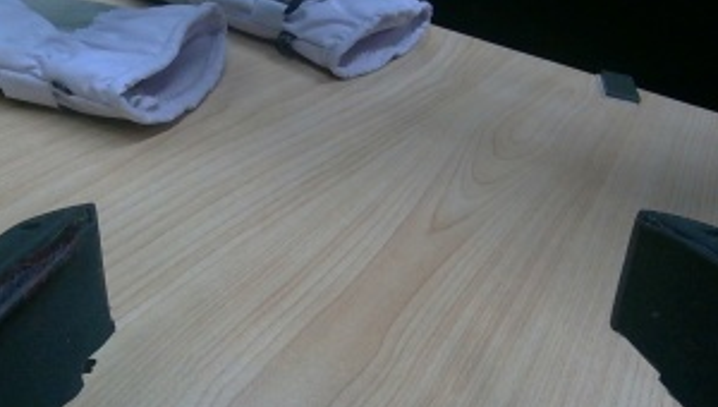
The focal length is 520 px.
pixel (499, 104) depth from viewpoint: 32.3cm
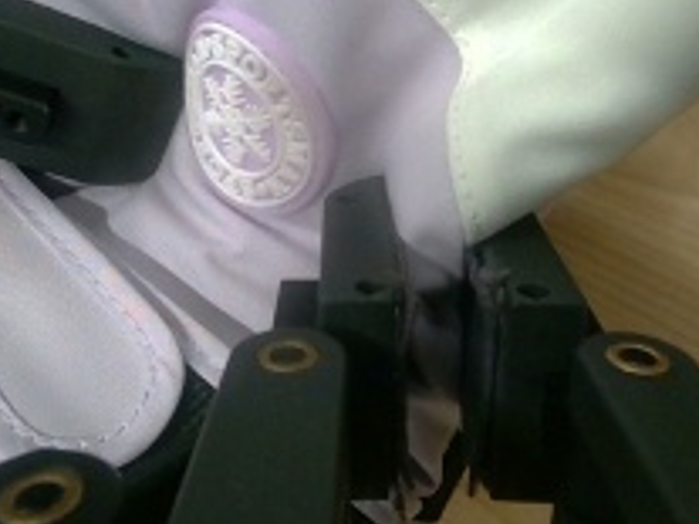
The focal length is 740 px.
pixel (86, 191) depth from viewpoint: 9.9cm
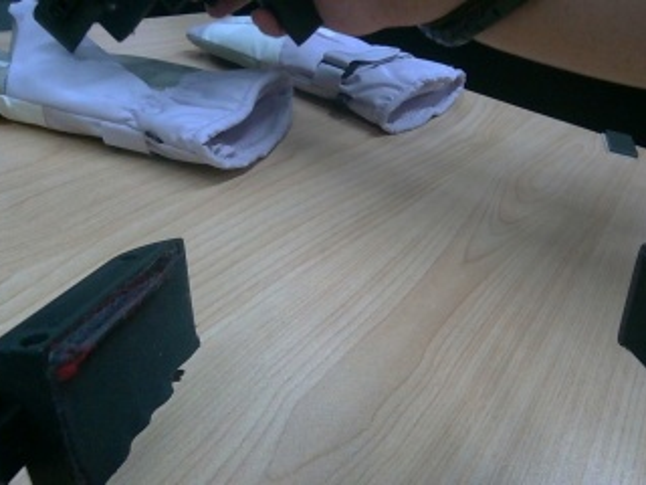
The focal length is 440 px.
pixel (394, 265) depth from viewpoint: 20.0cm
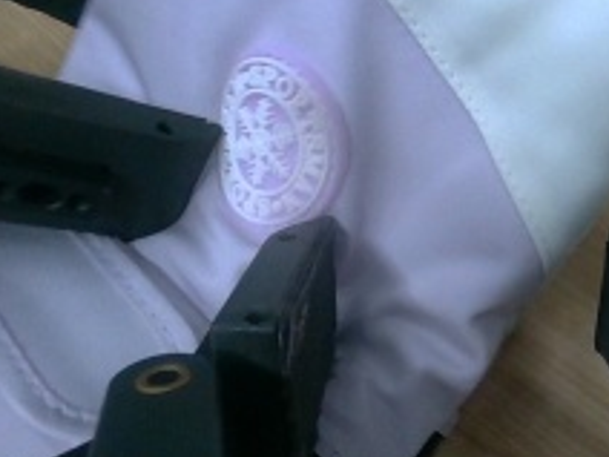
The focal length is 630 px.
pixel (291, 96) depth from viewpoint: 10.6cm
